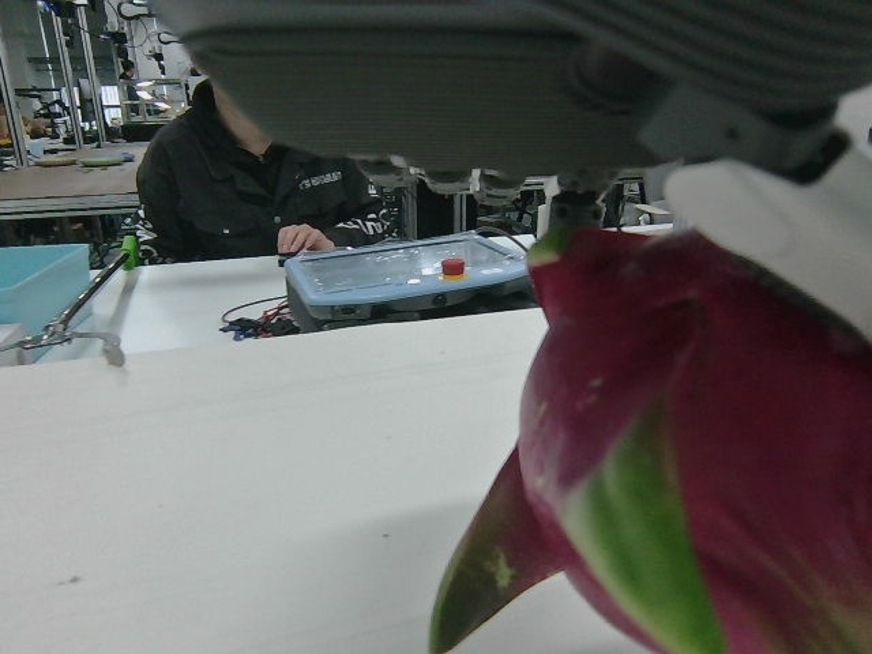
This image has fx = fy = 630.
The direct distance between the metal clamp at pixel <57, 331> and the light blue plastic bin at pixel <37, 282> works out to 192 millimetres.
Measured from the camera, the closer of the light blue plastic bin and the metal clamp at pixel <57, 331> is the metal clamp.
